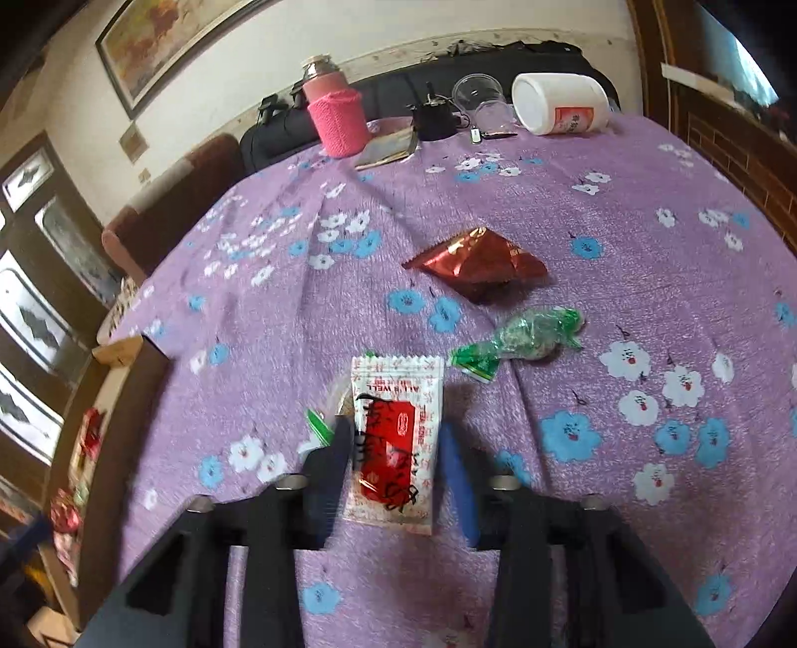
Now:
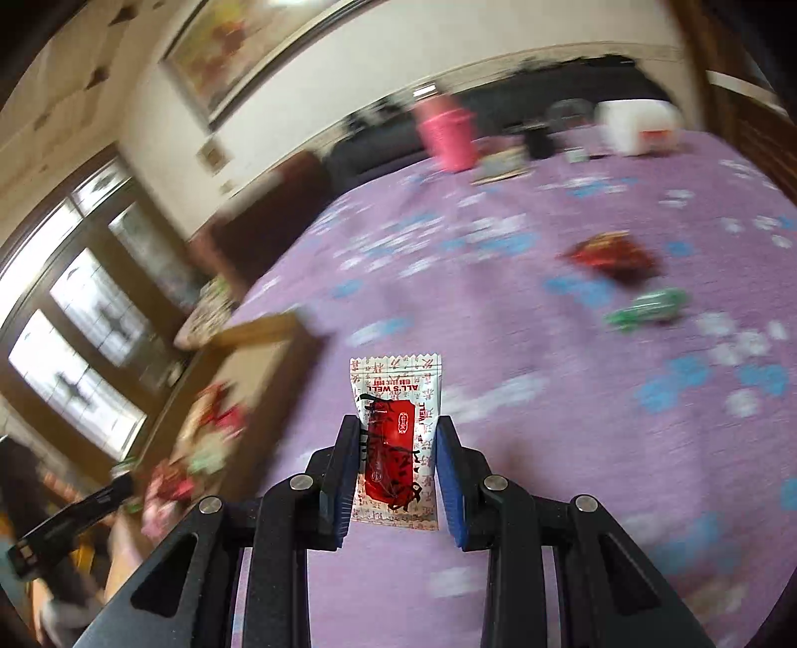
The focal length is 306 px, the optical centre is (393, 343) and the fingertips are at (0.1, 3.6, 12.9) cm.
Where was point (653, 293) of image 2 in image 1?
[536, 312]
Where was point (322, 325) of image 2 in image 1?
[174, 345]
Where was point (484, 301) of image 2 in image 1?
[310, 323]
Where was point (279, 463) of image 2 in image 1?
[135, 499]
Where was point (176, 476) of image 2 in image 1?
[68, 507]
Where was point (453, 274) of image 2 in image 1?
[286, 288]
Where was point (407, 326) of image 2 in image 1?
[230, 354]
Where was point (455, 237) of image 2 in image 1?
[307, 237]
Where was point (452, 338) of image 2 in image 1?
[269, 372]
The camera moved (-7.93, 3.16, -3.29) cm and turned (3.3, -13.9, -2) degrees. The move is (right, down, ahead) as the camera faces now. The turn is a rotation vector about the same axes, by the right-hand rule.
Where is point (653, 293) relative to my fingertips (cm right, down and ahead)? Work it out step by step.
Same point in image 1: (536, 312)
Lens distortion: too large to triangulate
Estimated depth ~ 16.1 cm
Right of the camera ~ 18.9 cm
Down from the camera ~ -3.7 cm
Offset = (right, down, depth) - fingertips = (18.9, -3.7, 16.1) - (0.1, 3.6, 12.9) = (18.8, -7.3, 3.2) cm
Would the fingertips close on that exact spot? no
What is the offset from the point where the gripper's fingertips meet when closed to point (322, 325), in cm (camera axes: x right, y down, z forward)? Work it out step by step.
Same point in image 1: (174, 345)
Lens distortion: too large to triangulate
Estimated depth ~ 33.3 cm
Right of the camera ~ -7.9 cm
Down from the camera ~ -2.0 cm
Offset = (right, down, depth) - fingertips = (-7.9, -2.0, 33.3) - (0.1, 3.6, 12.9) = (-8.0, -5.6, 20.4) cm
Would the fingertips close on that exact spot? no
